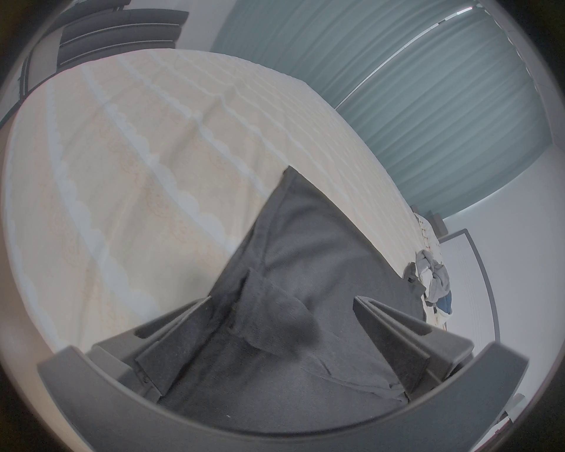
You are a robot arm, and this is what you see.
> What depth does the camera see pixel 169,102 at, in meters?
It's 0.136m away.
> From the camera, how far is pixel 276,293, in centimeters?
About 12.0cm from the camera.
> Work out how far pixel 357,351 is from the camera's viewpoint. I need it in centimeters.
Close to 14.2cm.
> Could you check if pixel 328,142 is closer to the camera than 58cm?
Yep.
